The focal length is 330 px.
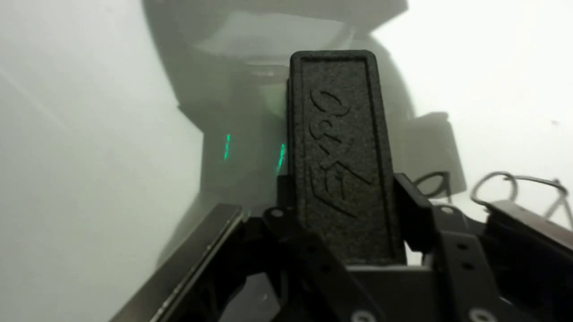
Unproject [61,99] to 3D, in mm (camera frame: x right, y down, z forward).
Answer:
(-150, -41, 220)

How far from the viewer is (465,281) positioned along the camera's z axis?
0.262 ft

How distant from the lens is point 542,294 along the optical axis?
102 millimetres

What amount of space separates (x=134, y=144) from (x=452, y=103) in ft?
0.69

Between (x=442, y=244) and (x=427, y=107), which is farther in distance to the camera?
(x=427, y=107)

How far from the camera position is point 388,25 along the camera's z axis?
0.24 meters

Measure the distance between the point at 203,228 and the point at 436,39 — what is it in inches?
8.47

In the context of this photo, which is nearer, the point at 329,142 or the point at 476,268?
the point at 476,268

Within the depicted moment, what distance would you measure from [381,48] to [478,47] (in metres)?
0.07

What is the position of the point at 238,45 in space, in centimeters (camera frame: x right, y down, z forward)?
(-3.4, -8.2, 23.2)

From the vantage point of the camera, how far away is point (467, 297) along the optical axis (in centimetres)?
7.4

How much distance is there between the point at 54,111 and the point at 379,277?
22.9cm

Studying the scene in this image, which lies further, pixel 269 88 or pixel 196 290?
pixel 269 88

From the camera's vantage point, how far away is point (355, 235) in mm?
140

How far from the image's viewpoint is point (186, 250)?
0.10m

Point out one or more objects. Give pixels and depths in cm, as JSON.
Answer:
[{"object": "dark eraser", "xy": [336, 111], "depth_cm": 16.6}]

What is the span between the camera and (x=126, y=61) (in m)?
0.23

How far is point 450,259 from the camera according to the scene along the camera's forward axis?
90 mm
